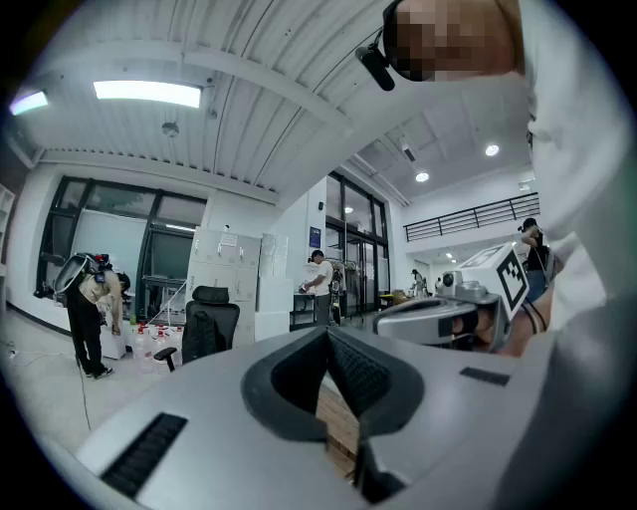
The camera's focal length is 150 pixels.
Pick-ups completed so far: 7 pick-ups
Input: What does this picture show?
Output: A fisheye view over a grey gripper with black jaws shows a bright white room with lockers, an office chair, large windows and several people.
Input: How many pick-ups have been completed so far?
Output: 7 pick-ups
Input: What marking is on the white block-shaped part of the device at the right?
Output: It has a black and white square marker that looks like a printed code.
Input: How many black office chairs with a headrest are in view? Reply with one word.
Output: One
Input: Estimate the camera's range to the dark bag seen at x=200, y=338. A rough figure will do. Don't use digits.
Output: eighty-seven centimetres
